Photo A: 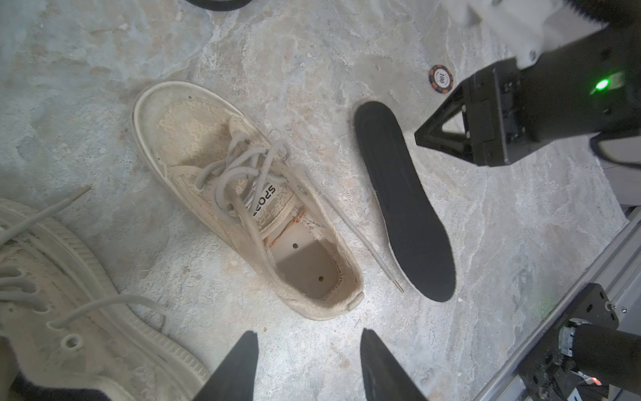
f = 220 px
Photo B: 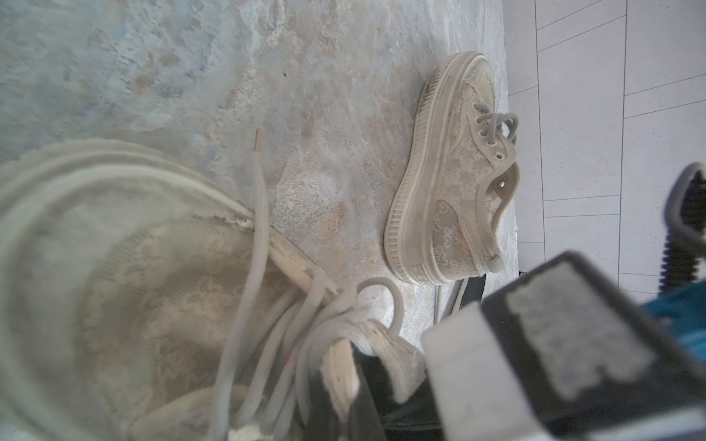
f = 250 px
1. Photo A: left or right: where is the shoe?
left
